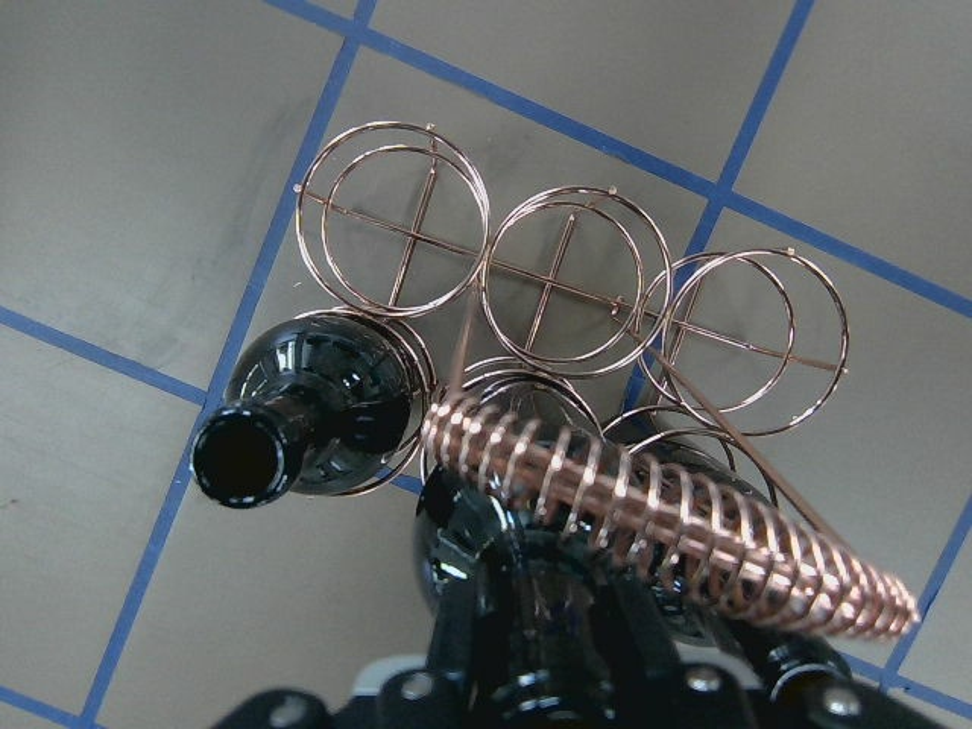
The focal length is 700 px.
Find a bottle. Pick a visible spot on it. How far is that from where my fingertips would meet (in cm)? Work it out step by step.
Where the fingertips would meet: pixel (542, 624), depth: about 16.0 cm
Bottle: pixel (312, 421), depth: about 21.0 cm
Ahead = object depth - fingertip depth = 21.0 - 16.0 = 5.0 cm
Right of the fingertips: about -6.6 cm
Down from the fingertips: about -4.2 cm
Straight-line distance = sqrt(ahead^2 + right^2 + down^2) = sqrt(5.0^2 + (-6.6)^2 + (-4.2)^2) = 9.3 cm
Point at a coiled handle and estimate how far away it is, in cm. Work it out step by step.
Position in the image: (761, 568)
Edges: (429, 414), (902, 632)
Size in the image = sqrt((902 - 429)^2 + (632 - 414)^2) = 521 px
True size: about 9.6 cm
Depth = focal length * true size / size in the image = 700 * 9.6 / 521 = 12.9 cm
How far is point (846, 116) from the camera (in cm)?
41.9
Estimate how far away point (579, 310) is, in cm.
43.2
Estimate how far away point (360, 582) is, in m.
0.453
